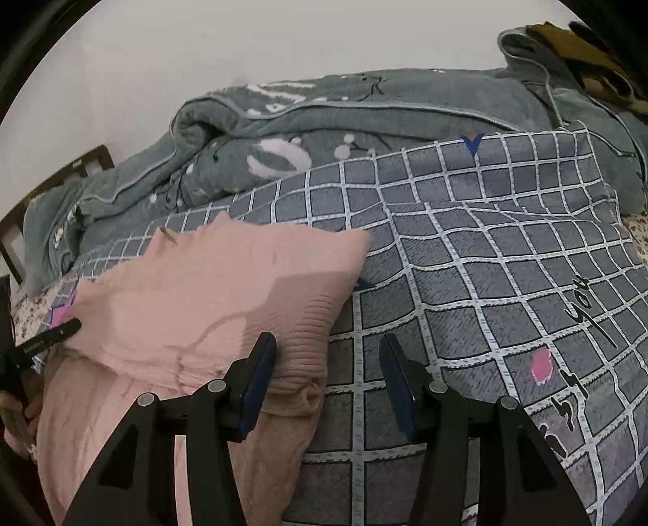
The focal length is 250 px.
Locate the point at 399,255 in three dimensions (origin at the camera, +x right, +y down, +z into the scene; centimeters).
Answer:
(5.6, -1.6, 19.1)

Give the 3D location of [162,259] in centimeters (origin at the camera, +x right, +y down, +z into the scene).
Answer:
(-21.1, -2.1, 26.6)

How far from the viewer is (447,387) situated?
7.3cm

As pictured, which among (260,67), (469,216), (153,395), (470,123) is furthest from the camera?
(260,67)

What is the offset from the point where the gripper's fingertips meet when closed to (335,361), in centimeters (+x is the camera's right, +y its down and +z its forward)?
(0.3, 1.4, 1.1)

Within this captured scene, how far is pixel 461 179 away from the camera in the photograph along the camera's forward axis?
0.249 metres

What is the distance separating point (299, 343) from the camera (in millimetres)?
125

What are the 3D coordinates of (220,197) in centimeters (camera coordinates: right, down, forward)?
(-17.7, -12.8, 36.6)

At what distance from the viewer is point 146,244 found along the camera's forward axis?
326mm

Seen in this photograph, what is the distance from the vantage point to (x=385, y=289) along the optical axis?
172mm

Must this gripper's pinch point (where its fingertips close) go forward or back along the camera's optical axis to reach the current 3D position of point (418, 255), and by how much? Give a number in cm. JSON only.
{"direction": "forward", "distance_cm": 5.6}

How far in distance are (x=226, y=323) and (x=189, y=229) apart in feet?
0.805

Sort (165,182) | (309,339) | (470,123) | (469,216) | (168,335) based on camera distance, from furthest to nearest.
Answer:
(165,182) > (470,123) > (469,216) > (168,335) > (309,339)

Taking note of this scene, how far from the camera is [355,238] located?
194 mm

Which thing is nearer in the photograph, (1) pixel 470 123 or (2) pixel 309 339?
(2) pixel 309 339

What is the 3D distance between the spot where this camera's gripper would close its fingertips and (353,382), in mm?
24

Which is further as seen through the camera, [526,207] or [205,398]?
[526,207]

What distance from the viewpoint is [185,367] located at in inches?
5.12

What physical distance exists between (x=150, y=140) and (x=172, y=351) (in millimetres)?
1030

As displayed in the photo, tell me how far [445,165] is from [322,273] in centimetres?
20.7

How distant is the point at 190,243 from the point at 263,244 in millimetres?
118

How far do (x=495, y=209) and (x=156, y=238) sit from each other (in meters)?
0.423

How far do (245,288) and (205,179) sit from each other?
272 millimetres

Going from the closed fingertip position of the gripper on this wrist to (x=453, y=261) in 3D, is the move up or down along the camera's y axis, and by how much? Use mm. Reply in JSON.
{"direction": "up", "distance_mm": 47}

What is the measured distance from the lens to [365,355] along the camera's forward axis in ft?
0.450

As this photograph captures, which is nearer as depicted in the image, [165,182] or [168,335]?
[168,335]

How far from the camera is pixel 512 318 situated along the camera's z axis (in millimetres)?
128
